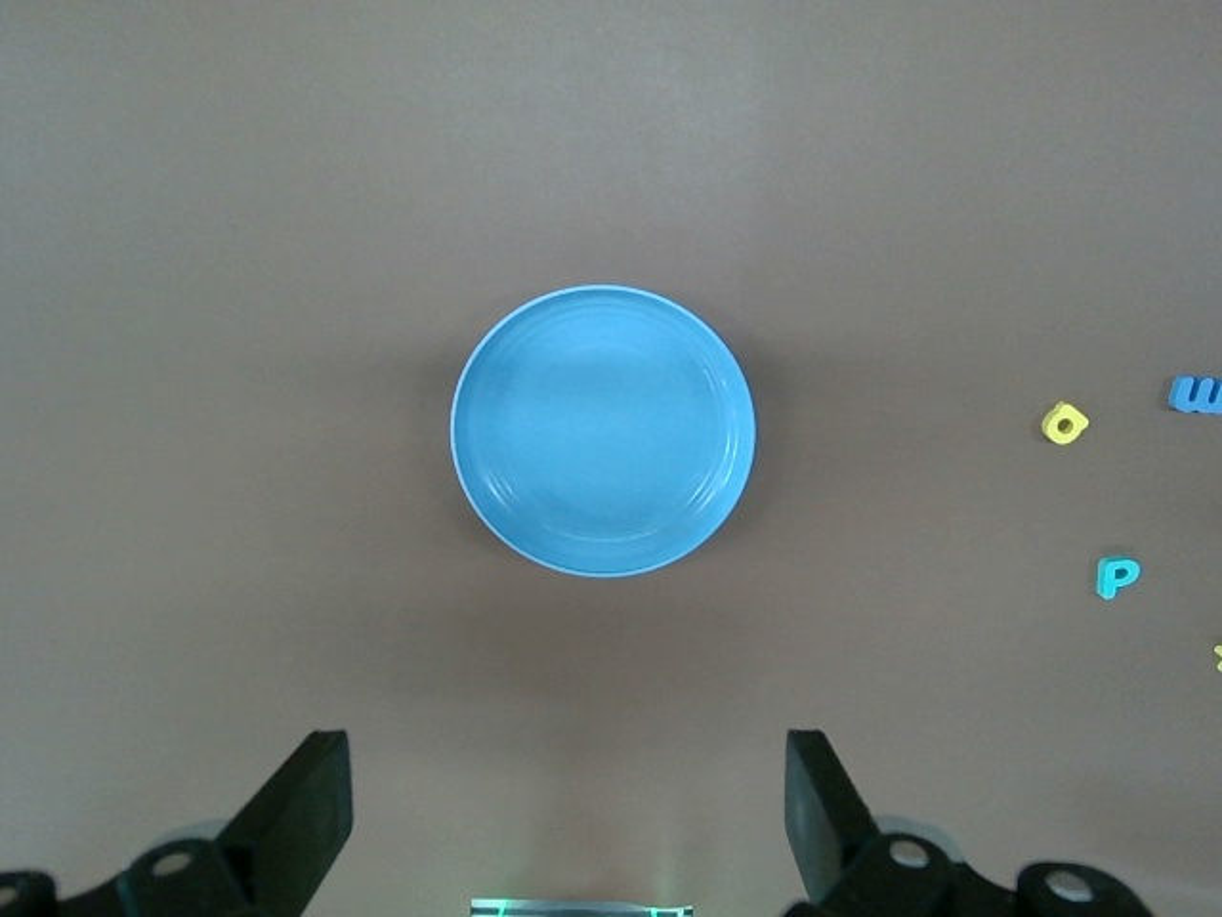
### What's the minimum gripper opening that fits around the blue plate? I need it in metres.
0.196 meters

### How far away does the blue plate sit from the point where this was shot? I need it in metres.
0.497 meters

